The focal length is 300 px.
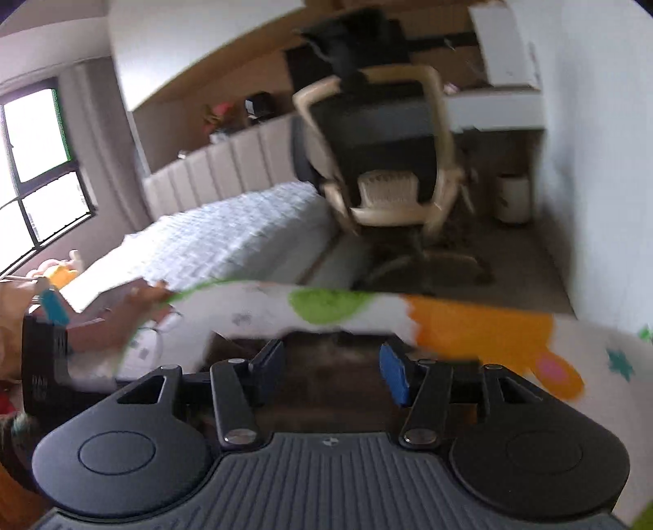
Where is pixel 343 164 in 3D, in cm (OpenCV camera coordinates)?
(5.5, -41.6, 104.7)

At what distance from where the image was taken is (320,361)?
31.6 cm

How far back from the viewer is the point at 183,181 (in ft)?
5.508

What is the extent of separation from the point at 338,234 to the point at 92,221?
239.5cm

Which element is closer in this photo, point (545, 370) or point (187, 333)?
point (545, 370)

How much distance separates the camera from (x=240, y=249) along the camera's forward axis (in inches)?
31.75

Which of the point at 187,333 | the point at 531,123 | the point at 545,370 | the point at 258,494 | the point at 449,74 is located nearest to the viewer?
the point at 258,494

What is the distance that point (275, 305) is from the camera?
0.459 m

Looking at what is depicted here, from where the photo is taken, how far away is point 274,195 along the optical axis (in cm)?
128.7

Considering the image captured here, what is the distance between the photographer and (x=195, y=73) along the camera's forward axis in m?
1.443

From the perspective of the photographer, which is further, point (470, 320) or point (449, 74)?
point (449, 74)

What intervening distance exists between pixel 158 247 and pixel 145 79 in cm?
135.8

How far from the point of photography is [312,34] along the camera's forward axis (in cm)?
69.2

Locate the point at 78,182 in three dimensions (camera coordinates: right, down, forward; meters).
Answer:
(-2.272, -0.877, 1.937)

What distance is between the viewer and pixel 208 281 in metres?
0.685

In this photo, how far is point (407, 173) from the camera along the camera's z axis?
974 millimetres

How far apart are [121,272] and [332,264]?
2.859 ft

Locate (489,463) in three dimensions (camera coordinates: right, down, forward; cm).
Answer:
(3.1, 3.5, 4.4)

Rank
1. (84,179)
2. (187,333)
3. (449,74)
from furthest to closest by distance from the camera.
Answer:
(84,179) > (449,74) > (187,333)

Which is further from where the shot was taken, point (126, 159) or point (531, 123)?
point (126, 159)

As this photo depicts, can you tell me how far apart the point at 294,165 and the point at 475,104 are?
0.849 metres

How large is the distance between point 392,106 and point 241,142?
885 mm

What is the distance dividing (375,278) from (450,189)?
54.5 cm
